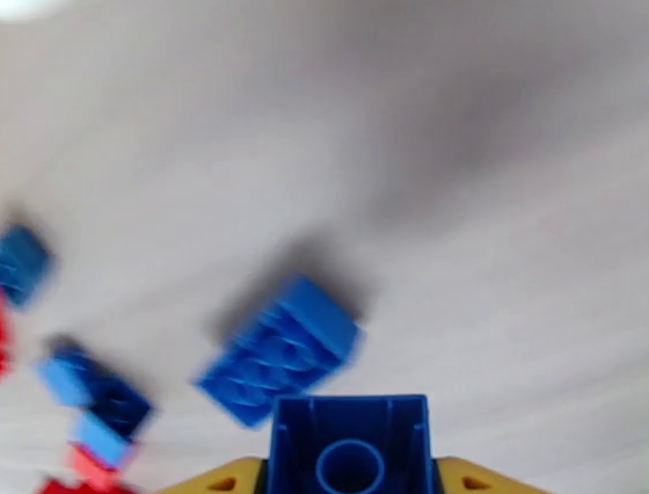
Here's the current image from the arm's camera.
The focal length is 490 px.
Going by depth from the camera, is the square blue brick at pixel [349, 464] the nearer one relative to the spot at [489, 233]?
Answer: yes
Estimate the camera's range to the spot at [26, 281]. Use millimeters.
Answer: Roughly 199 mm from the viewpoint.
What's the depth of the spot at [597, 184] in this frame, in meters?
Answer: Somewhere near 0.131 m.
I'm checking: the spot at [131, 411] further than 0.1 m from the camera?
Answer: yes
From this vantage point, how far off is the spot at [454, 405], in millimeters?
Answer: Approximately 182 mm.
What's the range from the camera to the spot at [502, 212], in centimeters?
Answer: Around 14.5 cm.
